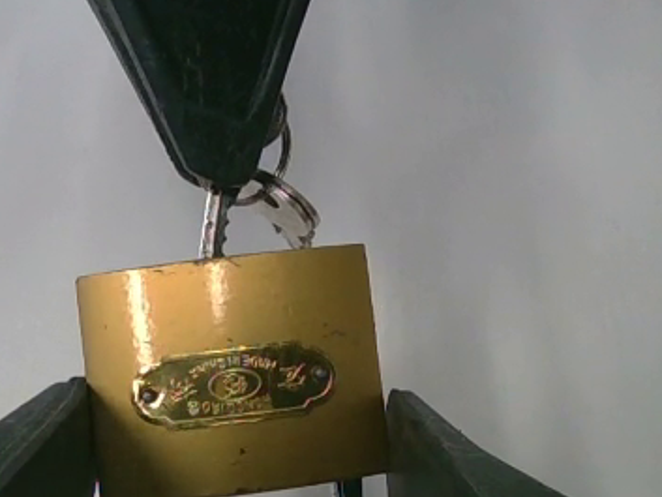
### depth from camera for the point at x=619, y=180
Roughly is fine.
28 centimeters

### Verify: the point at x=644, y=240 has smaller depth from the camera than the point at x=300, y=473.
no

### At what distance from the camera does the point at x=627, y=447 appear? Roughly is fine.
23 centimeters

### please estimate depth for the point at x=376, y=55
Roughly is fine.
34 centimeters

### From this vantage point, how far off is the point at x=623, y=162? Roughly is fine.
28 centimeters

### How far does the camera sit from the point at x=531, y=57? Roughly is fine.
32 centimeters

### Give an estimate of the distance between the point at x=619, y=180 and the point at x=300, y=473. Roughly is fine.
19 centimeters

